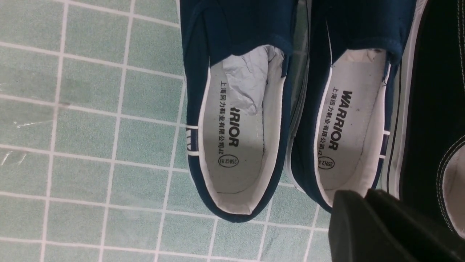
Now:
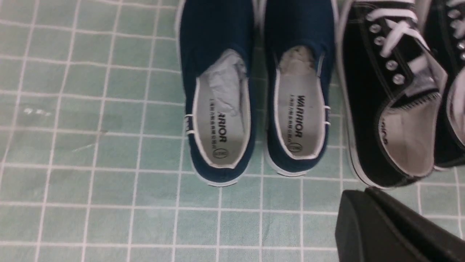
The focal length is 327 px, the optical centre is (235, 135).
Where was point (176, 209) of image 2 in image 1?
[162, 213]
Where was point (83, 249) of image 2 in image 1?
[42, 247]
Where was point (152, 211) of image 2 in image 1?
[131, 213]
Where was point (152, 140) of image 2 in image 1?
[134, 123]
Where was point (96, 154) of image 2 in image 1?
[55, 135]
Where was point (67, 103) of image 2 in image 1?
[5, 55]
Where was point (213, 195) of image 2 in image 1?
hidden
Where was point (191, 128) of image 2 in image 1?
[194, 151]
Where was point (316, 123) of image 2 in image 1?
[364, 143]
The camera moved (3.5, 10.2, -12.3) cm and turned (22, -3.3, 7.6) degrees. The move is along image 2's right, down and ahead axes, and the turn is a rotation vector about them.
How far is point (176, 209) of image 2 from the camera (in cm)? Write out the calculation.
Match in image 1: (162, 213)
Lens distortion: small
Without the rotation = (162, 213) rotated by (-22, 3.3, -7.6) degrees = (192, 376)
Parallax in y = 376 - 209 = 167 px
Pixels from centre = 376 - 135 = 241 px
Depth = (focal length × move down - pixels from centre × move ahead) / parallax = (327 × 10.2 - 241 × (-12.3)) / 167 = (3335.4 - (-2964.3)) / 167 = 6299.7 / 167 = 37.7 cm
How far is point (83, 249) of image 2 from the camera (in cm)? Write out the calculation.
Match in image 1: (42, 247)
Lens distortion: small
Without the rotation = (42, 247) rotated by (-22, 3.3, -7.6) degrees = (49, 443)
Parallax in y = 443 - 249 = 194 px
Pixels from centre = 443 - 135 = 308 px
Depth = (focal length × move down - pixels from centre × move ahead) / parallax = (327 × 10.2 - 308 × (-12.3)) / 194 = (3335.4 - (-3788.4)) / 194 = 7123.8 / 194 = 36.7 cm
